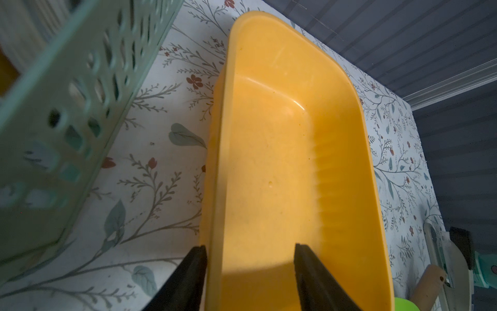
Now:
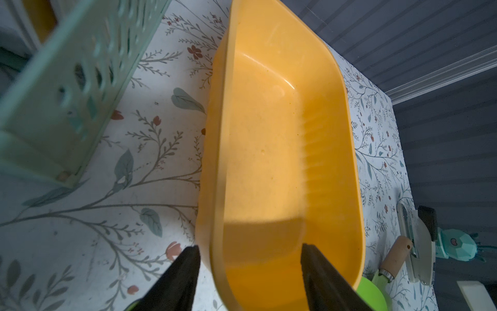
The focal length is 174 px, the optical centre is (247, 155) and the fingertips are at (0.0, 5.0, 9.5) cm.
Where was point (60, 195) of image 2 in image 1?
[42, 263]
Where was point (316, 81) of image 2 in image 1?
[328, 101]
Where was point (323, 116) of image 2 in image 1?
[338, 138]
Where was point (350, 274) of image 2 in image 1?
out of view
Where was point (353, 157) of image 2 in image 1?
[373, 178]
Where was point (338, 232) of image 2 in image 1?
[361, 275]
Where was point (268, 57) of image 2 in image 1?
[274, 79]
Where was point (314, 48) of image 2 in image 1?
[324, 66]
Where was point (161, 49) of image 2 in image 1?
[158, 83]
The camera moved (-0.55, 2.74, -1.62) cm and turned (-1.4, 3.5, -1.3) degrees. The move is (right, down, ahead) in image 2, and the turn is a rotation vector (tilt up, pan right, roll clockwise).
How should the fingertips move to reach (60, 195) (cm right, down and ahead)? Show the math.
Match in image 1: (42, 263)
Lens distortion: small
Without the rotation = (42, 263) rotated by (1.4, -3.5, 1.3) degrees = (16, 260)
Parallax in y = 260 − 195 = 65 px
Pixels from centre = 260 − 155 = 105 px
Depth = (focal length × move down − pixels from centre × move ahead) ÷ parallax = (174 × 2.74 − 105 × (-1.62)) ÷ 65 = (476.76 − (-170.1)) ÷ 65 = 646.86 ÷ 65 = 10.0 cm
Right of the camera ≈ -10.8 cm
Down from the camera ≈ 2.1 cm
From the fingertips = (right, down, depth) − fingertips = (-10.8, 2.1, 10.0) − (0.0, 5.0, 9.5) = (-10.8, -2.9, 0.5) cm
Is that point where the fingertips would close? no
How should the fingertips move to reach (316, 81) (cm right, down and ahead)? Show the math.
Match in image 1: (328, 101)
Lens distortion: small, but non-square pixels can throw off triangulation
Depth by eye ≈ 23.5 cm
Right of the camera ≈ 9.3 cm
Down from the camera ≈ -9.3 cm
From the fingertips = (right, down, depth) − fingertips = (9.3, -9.3, 23.5) − (0.0, 5.0, 9.5) = (9.3, -14.3, 14.0) cm
Is that point where the fingertips would close? no
